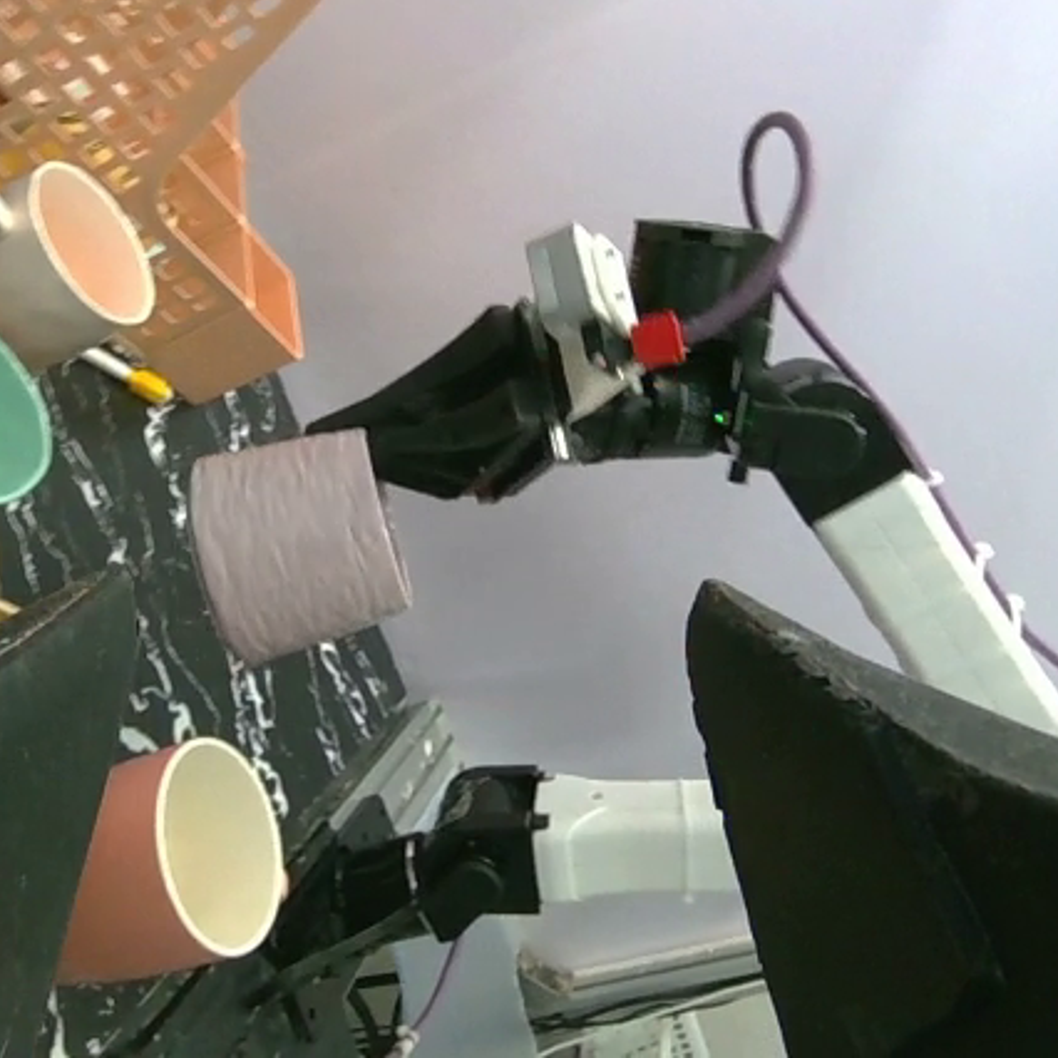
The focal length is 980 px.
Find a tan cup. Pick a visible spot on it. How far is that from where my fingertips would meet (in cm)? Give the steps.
Where the fingertips would meet: pixel (404, 593), depth: about 14.9 cm
Tan cup: pixel (167, 907), depth: about 33.7 cm
Forward = object depth - fingertip depth = 33.7 - 14.9 = 18.8 cm
Right of the fingertips: about -8.5 cm
Down from the fingertips: about 13.4 cm
Distance = sqrt(forward^2 + right^2 + down^2) = sqrt(18.8^2 + (-8.5)^2 + 13.4^2) = 24.6 cm
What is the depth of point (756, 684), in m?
0.116
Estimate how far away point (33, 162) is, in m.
0.516
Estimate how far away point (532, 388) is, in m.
0.431
